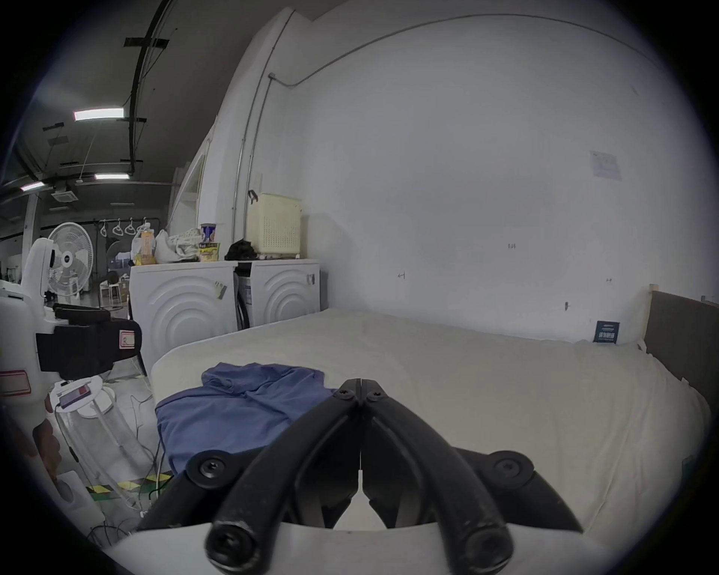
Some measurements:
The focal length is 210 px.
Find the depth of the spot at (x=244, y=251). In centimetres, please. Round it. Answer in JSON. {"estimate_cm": 128}
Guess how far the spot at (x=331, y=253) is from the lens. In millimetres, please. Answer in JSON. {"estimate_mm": 1647}
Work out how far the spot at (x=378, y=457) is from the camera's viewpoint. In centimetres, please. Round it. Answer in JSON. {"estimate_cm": 7}
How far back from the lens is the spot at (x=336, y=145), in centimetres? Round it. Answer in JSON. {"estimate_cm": 153}
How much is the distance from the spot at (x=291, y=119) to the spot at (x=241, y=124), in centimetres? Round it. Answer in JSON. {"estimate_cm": 60}
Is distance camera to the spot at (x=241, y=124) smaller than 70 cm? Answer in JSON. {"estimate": false}
